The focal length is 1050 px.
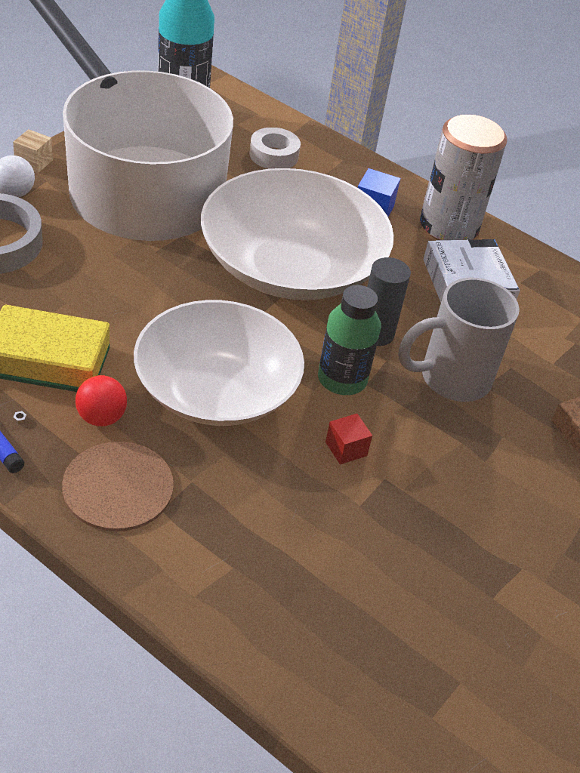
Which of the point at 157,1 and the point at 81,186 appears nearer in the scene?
the point at 81,186

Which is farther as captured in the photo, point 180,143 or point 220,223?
point 180,143

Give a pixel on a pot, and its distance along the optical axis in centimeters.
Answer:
(140,133), 116.5 centimeters

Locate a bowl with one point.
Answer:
(218, 361)

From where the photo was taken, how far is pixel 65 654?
5.729 ft

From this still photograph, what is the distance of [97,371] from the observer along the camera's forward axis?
3.021 ft

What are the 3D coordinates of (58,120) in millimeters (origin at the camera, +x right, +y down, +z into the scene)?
(-619, -712, 2814)

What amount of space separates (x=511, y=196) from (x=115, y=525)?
7.243 ft

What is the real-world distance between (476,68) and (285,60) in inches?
23.73

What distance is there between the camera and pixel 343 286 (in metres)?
0.982

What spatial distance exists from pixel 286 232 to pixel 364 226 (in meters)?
0.082

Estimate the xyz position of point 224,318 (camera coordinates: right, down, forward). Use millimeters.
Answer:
(-60, -63, 965)

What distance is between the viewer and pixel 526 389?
3.231 ft

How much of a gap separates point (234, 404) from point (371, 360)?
128 millimetres

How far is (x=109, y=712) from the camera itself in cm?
168.6

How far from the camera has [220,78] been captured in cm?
130.3

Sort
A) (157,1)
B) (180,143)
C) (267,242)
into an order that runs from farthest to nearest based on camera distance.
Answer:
(157,1), (180,143), (267,242)

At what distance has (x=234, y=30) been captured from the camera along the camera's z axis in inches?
128.33

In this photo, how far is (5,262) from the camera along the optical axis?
1004mm
